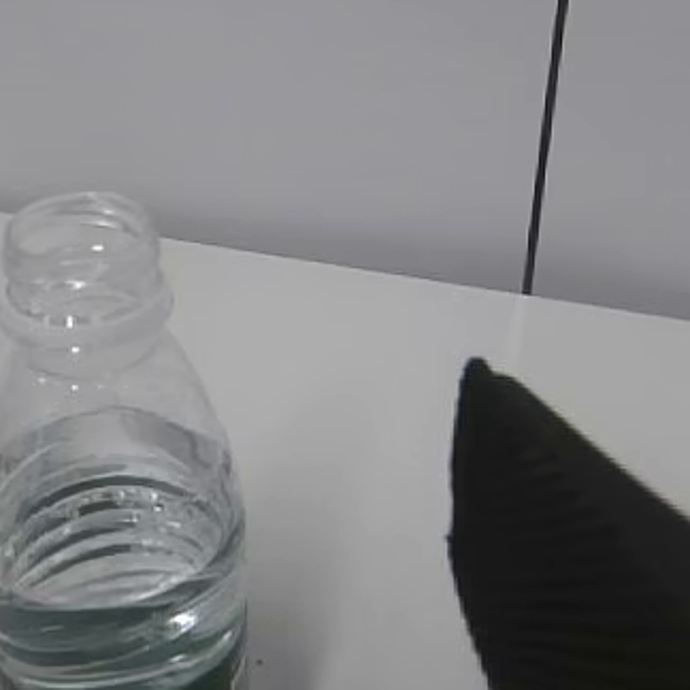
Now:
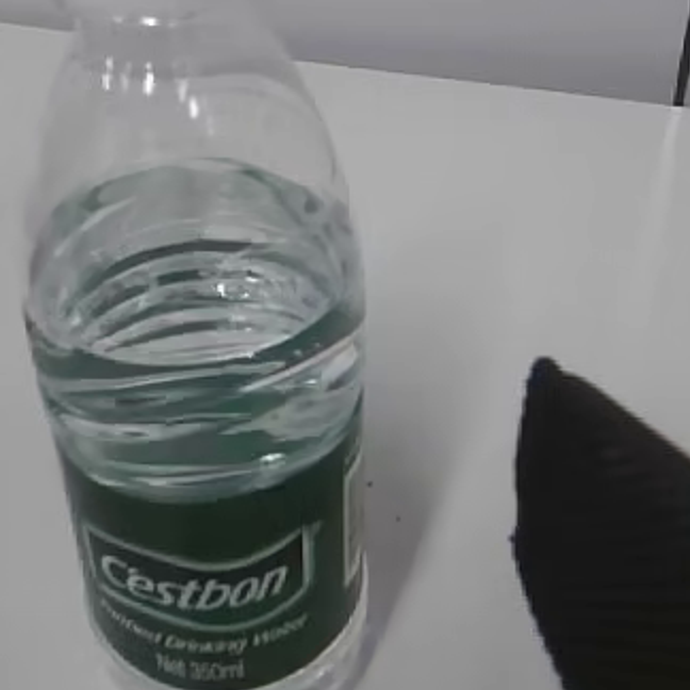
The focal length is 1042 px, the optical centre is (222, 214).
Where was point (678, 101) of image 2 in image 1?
[526, 290]
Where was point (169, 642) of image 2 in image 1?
out of view
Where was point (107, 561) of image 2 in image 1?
out of view
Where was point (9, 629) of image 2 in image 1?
out of view
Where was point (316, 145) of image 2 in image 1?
[214, 330]
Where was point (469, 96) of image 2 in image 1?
[348, 279]
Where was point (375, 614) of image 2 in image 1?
out of view
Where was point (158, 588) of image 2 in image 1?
out of view
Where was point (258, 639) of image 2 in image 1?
out of view
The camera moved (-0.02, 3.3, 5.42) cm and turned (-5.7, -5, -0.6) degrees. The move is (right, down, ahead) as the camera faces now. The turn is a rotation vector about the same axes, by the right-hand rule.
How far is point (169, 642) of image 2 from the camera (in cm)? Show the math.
In image 1: out of view, so can't triangulate
Depth by eye ≈ 19.7 cm
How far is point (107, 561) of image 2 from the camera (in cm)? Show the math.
In image 1: out of view, so can't triangulate
Depth by eye ≈ 19.3 cm
